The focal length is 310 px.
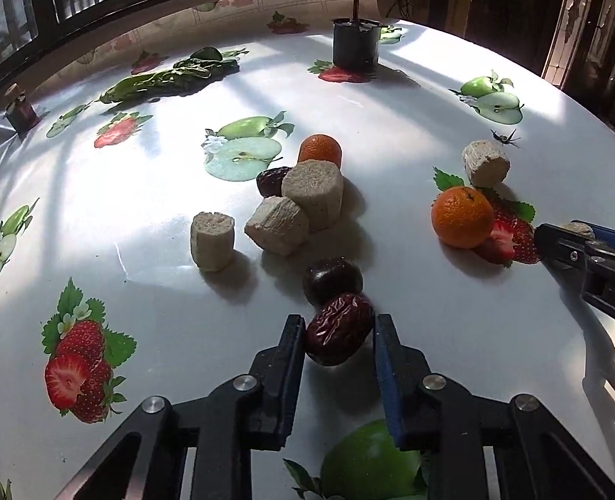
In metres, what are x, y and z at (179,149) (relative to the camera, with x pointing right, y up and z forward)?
(-0.110, 0.083, 0.235)

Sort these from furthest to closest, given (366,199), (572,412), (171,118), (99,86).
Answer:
(99,86)
(171,118)
(366,199)
(572,412)

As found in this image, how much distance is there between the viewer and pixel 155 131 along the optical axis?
0.261m

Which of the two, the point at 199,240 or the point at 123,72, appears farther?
the point at 123,72

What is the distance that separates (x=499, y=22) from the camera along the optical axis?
843mm

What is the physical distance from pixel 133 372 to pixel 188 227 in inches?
3.64

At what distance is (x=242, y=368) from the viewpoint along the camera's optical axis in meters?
0.129

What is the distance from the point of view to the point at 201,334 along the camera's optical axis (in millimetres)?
140

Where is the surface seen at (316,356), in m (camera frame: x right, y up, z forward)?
(0.003, -0.041, 0.114)

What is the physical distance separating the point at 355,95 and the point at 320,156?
146 millimetres

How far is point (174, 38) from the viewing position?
43.6cm

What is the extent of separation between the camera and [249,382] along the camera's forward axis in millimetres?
79

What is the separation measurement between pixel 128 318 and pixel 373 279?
134 mm

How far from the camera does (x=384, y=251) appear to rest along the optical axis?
0.533 feet

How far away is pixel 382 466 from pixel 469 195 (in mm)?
137

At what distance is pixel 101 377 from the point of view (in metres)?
0.125

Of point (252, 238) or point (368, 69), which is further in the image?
point (368, 69)

